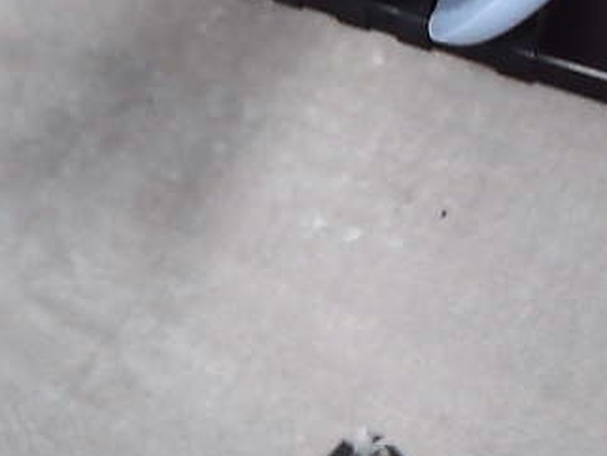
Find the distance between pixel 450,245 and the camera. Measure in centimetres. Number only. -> 49.0
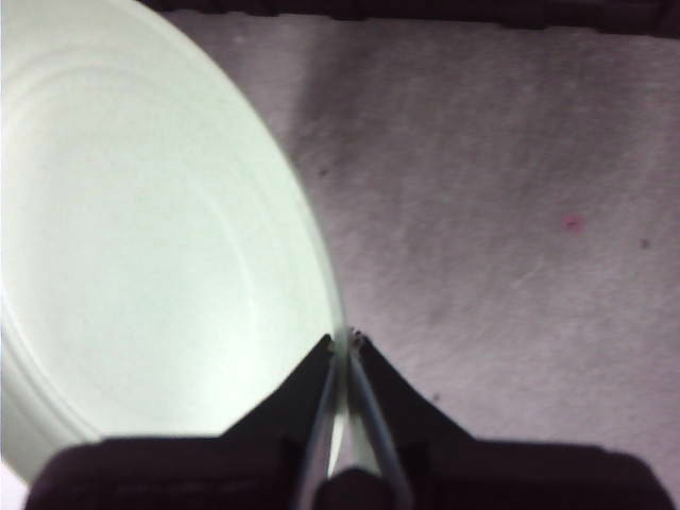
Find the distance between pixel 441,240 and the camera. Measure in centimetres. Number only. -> 30.1
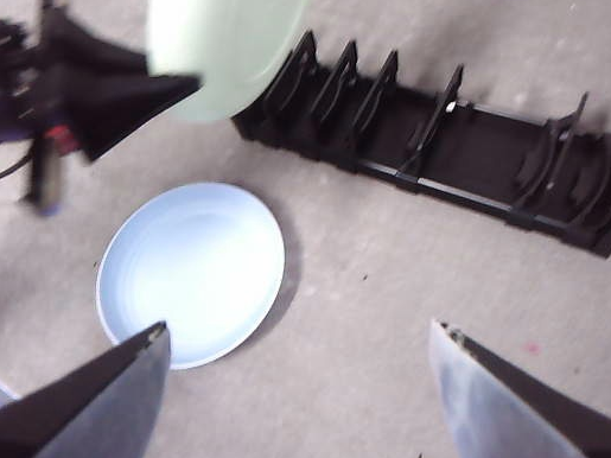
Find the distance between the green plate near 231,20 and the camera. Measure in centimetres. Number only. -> 37.3
